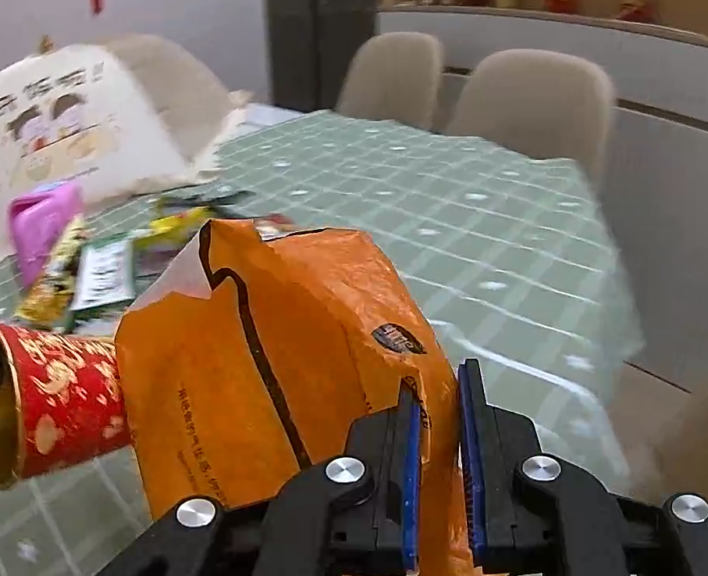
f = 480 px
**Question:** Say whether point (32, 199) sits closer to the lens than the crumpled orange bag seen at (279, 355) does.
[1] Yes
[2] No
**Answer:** 2

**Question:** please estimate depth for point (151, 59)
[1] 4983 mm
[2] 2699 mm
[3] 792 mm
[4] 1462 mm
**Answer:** 3

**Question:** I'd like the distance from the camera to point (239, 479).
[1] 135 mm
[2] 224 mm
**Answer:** 1

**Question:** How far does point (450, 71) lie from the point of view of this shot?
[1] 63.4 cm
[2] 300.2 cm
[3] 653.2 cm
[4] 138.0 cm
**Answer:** 4

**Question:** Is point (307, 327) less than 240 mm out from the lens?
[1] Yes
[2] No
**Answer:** 1

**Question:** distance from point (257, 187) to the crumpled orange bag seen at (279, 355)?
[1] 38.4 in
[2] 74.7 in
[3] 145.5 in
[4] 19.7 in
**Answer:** 4

